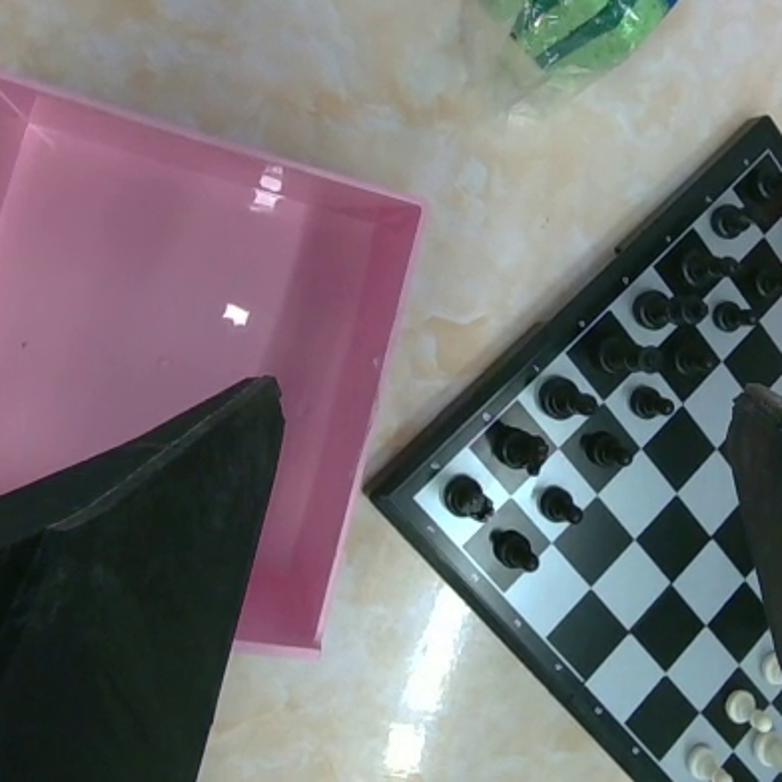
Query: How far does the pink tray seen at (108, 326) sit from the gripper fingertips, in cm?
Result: 22.0 centimeters.
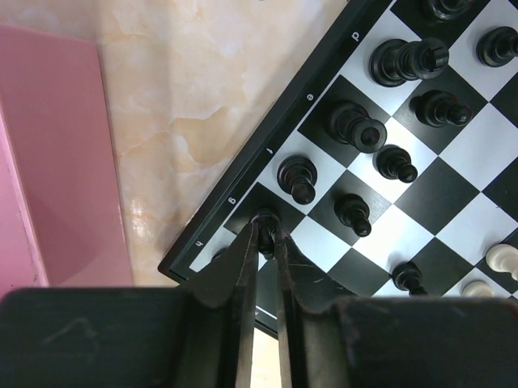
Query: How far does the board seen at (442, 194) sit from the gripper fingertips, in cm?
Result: 9.3 centimeters.
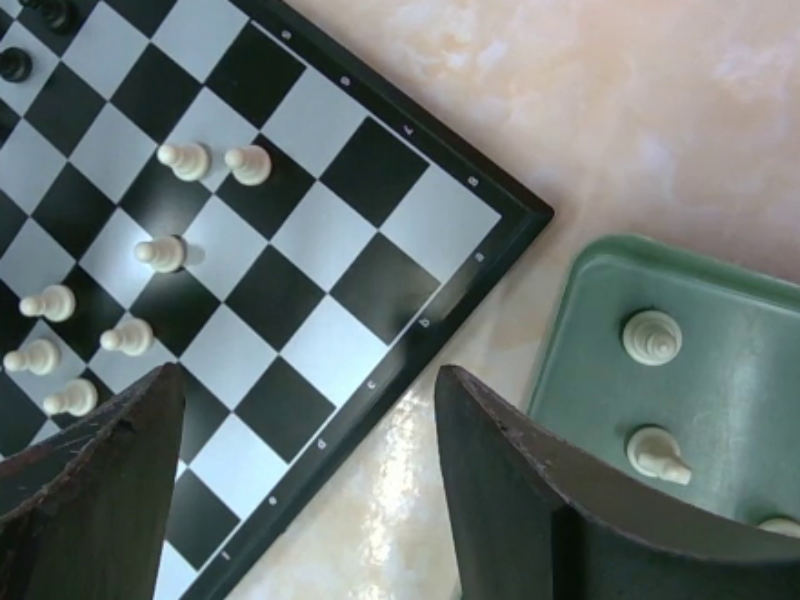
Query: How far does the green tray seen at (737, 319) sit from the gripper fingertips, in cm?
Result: 18.0 centimeters.
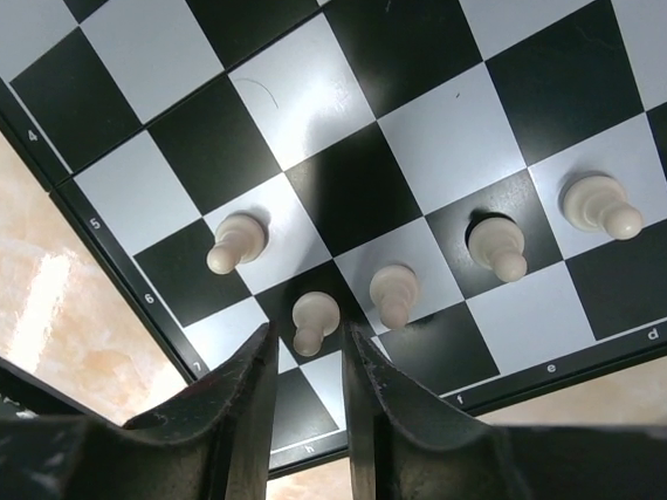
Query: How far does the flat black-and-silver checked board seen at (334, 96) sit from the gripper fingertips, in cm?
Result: 7.2 centimeters.
